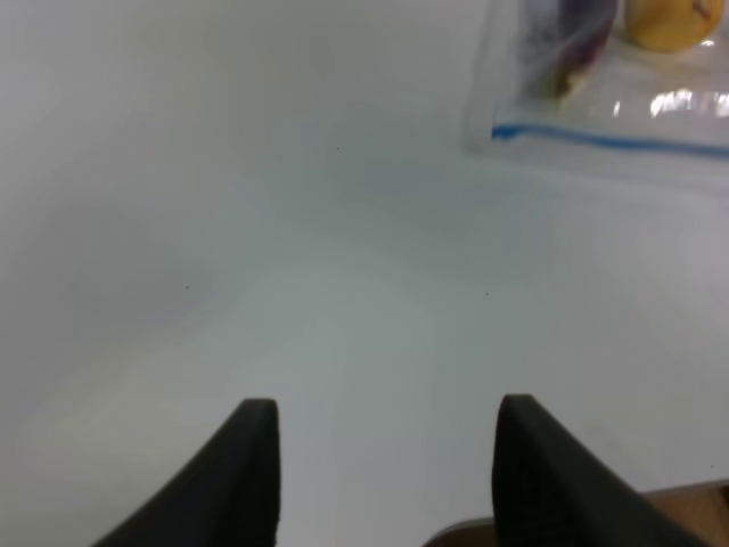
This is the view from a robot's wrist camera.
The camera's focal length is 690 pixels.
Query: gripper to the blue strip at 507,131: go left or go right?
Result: right
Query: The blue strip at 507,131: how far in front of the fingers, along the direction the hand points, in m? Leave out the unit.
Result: 0.363
